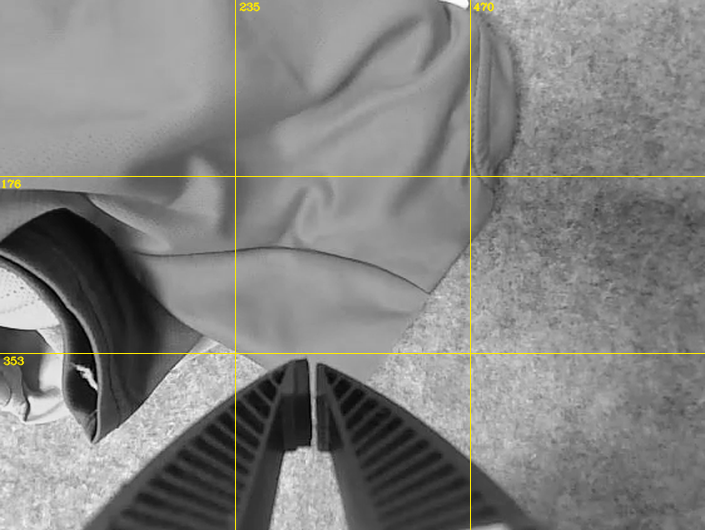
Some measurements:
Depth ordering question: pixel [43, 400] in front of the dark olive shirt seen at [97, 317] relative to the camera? no
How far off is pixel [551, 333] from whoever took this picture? About 23.1 cm.
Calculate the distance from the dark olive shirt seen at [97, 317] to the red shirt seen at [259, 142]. 7.4 cm or so.
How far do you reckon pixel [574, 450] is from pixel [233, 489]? Around 18.1 cm, point to point.
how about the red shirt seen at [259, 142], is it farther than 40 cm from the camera no
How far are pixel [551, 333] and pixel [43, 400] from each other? I get 20.7 cm.
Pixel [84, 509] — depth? The depth is 23.6 cm.
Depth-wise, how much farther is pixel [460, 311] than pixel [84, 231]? Roughly 5.7 cm farther from the camera.
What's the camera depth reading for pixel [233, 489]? The camera is 9.0 cm from pixel [233, 489].
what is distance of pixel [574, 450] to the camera About 23.1 cm.
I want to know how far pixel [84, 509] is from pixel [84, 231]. Estimated: 13.2 cm.
